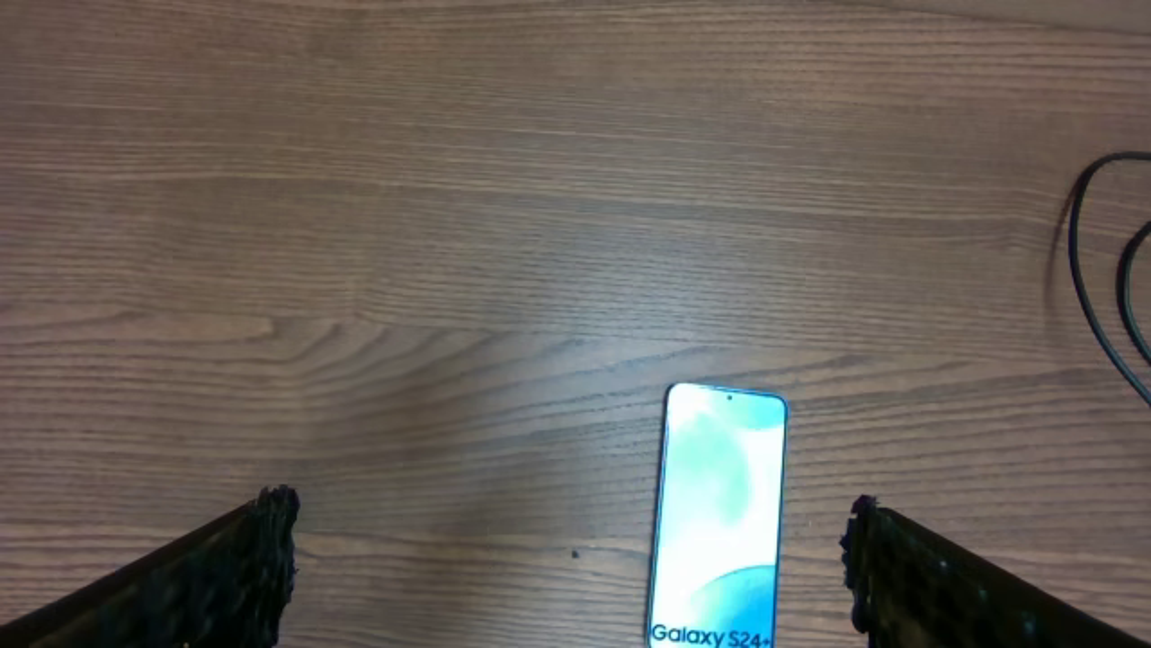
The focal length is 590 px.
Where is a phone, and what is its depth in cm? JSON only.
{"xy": [725, 423], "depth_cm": 35.4}
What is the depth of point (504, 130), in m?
0.379
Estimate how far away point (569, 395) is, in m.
0.357
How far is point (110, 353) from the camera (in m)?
0.336
